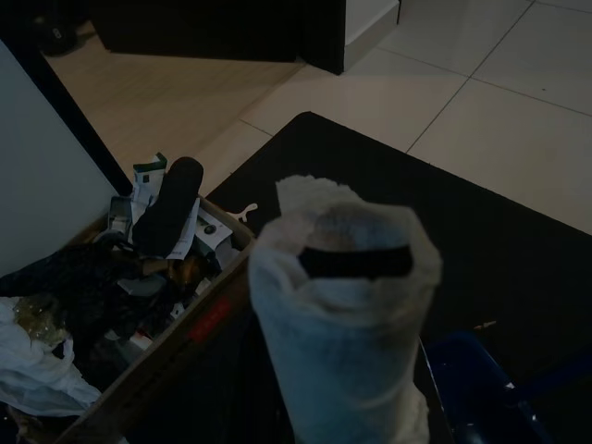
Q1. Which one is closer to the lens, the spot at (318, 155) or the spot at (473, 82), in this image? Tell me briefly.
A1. The spot at (318, 155), by the look of it.

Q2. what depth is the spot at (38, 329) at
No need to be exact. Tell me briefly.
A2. Estimated at 54 cm.

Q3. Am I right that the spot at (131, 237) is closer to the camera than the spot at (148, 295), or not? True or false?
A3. False.

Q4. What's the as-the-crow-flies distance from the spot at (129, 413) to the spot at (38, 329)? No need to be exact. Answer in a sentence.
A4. The distance is about 20 cm.

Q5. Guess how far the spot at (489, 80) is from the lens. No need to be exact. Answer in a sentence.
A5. The camera is 119 cm from the spot at (489, 80).

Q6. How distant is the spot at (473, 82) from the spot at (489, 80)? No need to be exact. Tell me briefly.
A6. About 6 cm, straight-line.

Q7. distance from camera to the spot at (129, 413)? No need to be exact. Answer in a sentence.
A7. That's 61 cm.

